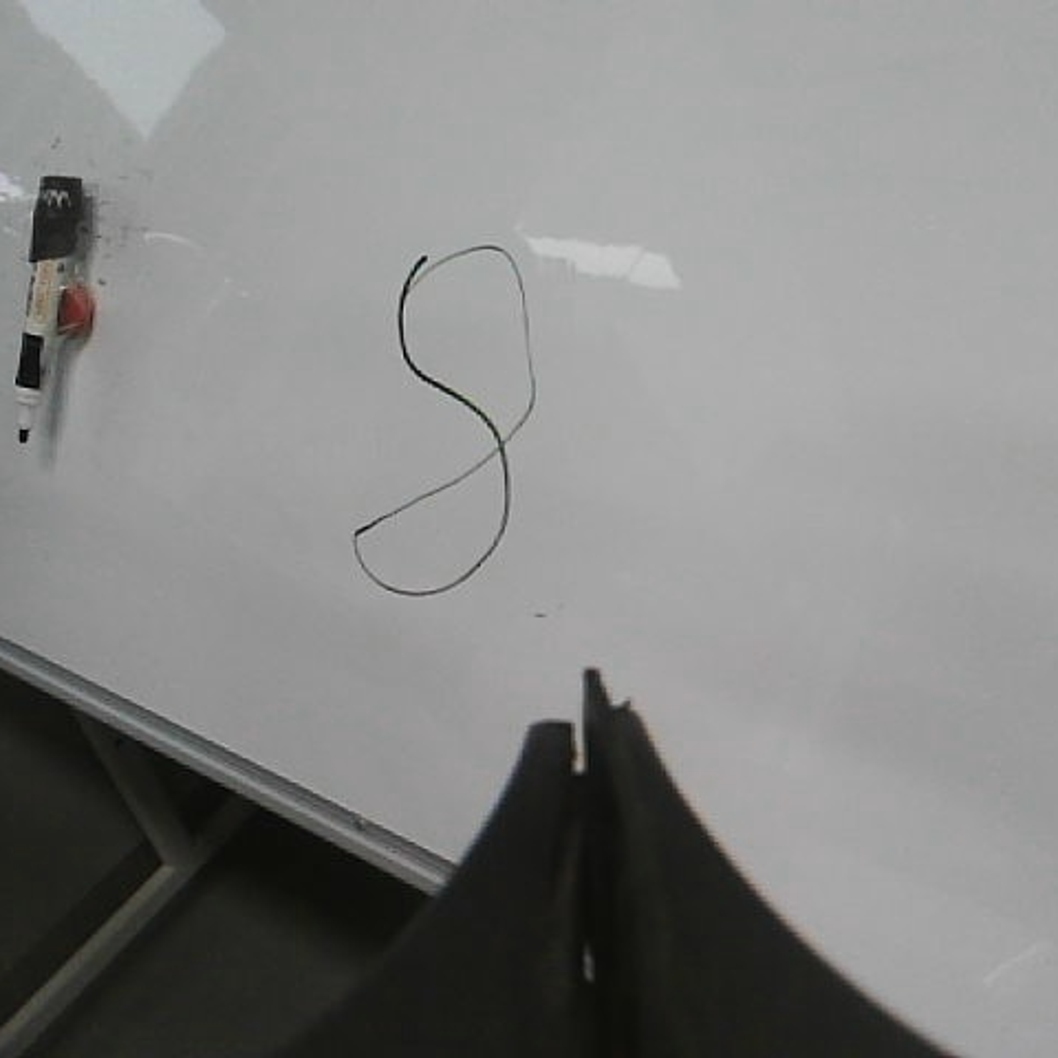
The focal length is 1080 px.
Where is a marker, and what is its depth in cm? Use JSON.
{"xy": [60, 192], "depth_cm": 55.8}
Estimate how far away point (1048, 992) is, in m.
0.340
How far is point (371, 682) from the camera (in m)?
0.495
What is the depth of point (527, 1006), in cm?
6.6
